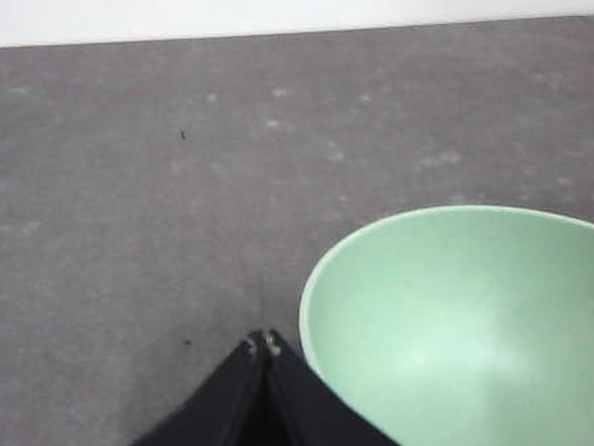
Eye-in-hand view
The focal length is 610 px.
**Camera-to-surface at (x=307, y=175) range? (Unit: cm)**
45.9

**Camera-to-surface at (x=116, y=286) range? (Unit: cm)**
34.6

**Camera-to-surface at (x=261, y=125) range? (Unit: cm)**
53.7

